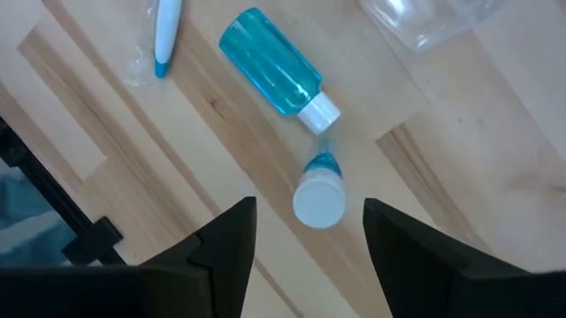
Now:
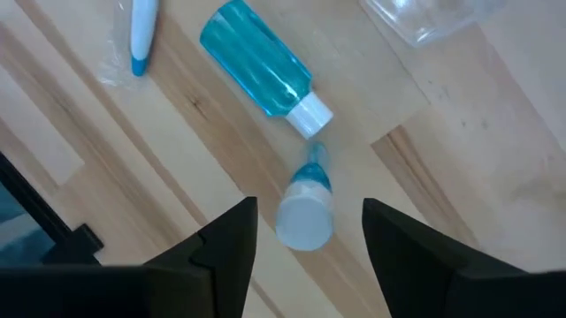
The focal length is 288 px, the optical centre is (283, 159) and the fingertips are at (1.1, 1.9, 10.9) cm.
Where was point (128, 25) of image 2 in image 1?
[153, 31]
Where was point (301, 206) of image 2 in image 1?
[318, 189]
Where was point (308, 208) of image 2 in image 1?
[323, 190]
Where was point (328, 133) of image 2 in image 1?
[336, 130]
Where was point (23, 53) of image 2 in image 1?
[53, 57]
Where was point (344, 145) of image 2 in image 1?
[351, 141]
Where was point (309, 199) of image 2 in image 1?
[325, 182]
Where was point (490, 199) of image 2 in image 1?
[486, 192]
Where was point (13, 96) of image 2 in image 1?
[43, 97]
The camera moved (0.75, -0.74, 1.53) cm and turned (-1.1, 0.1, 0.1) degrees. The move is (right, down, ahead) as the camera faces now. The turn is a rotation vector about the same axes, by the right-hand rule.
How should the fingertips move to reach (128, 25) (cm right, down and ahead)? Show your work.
Same point in image 1: (153, 31)
Lens distortion: small
Corrected for the turn = (153, 31) rotated by (1.1, -0.1, -0.1) degrees = (151, 24)
Parallax in x = 151 - 128 = 23 px
Pixels from centre = 151 - 283 = -132 px
Depth = (focal length × move right - pixels from centre × move ahead) / parallax = (288 × 0.75 - (-132) × 1.53) / 23 = (216 - (-201.96)) / 23 = 417.96 / 23 = 18.2 cm
Right of the camera ≈ -9.9 cm
Down from the camera ≈ -8.6 cm
Offset = (right, down, depth) - fingertips = (-9.9, -8.6, 18.2) - (1.1, 1.9, 10.9) = (-11.0, -10.5, 7.3) cm
Between the fingers? no
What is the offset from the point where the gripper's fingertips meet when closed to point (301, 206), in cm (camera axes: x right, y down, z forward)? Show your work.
Same point in image 1: (318, 189)
Lens distortion: small
Corrected for the turn = (318, 189) rotated by (1.1, -0.1, -0.1) degrees = (317, 183)
Parallax in y = 183 - 206 = -23 px
Pixels from centre = 183 - 159 = 24 px
Depth = (focal length × move down - pixels from centre × move ahead) / parallax = (288 × (-0.74) - 24 × 1.53) / (-23) = (-213.12 - 36.72) / (-23) = -249.84 / (-23) = 10.9 cm
Right of the camera = (x - centre x) × depth / focal length = (301 - 283) × 10.9 / 288 = 0.7 cm
Down from the camera = (y - centre y) × depth / focal length = (206 - 159) × 10.9 / 288 = 1.8 cm
Offset = (right, down, depth) - fingertips = (0.7, 1.8, 10.9) - (1.1, 1.9, 10.9) = (-0.4, -0.1, 0.0) cm
Between the fingers? yes
